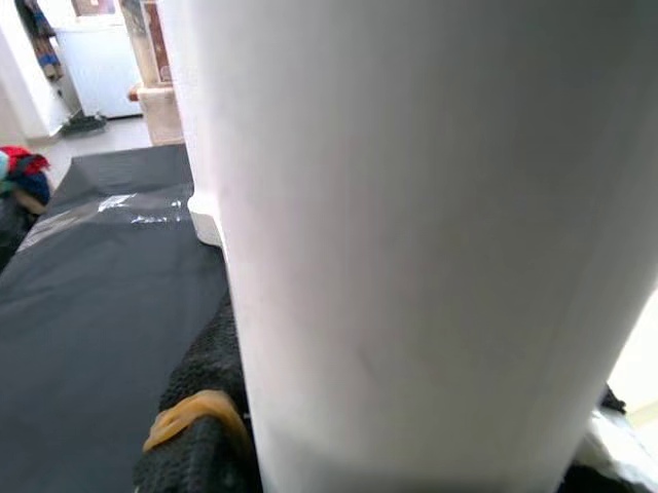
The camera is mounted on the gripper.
**How far is the surface at column 187, row 313 from where the picture was taken?**
approx. 29.0cm

**The surface at column 143, row 358 or the surface at column 642, row 166, farther from camera?**
the surface at column 143, row 358

**So how far away from us is the leg at pixel column 411, row 237 in this picture?**
approx. 4.2cm

**Are the camera and the surface at column 119, row 313 separated by more than 39cm?**
no

